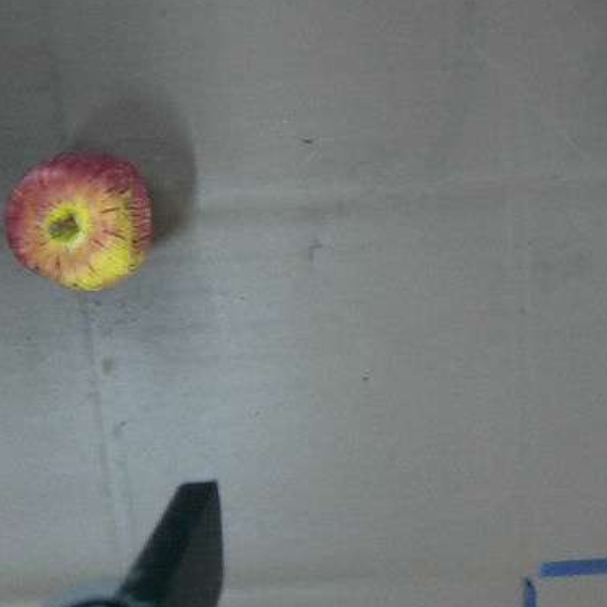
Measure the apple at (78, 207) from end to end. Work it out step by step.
True size ≈ 6.7 cm
Endpoints: (78, 150), (78, 288)
Apparent size = 288 − 150 = 138 px
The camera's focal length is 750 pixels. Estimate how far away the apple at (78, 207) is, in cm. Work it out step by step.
Distance = focal length × true size ÷ apparent size = 750 × 6.7 ÷ 138 = 36.4 cm
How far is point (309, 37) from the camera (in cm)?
40.5
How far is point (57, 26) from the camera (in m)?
0.40
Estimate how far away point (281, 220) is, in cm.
42.0
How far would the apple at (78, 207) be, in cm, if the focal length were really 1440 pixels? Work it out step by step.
Distance = focal length × true size ÷ apparent size = 1440 × 6.7 ÷ 138 = 69.9 cm
